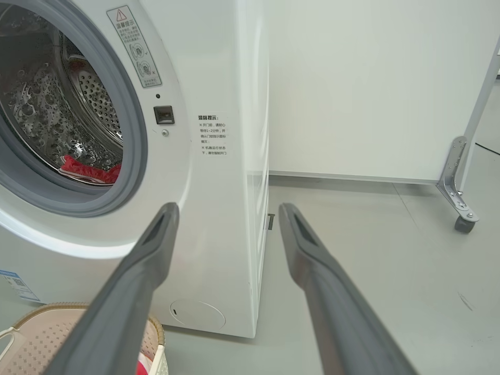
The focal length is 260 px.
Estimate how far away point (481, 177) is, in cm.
88.8
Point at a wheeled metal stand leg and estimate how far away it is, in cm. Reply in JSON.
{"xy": [467, 219], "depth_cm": 67.1}
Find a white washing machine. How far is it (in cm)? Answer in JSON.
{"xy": [90, 120], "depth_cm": 69.6}
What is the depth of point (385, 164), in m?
0.807
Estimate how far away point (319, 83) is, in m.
0.718
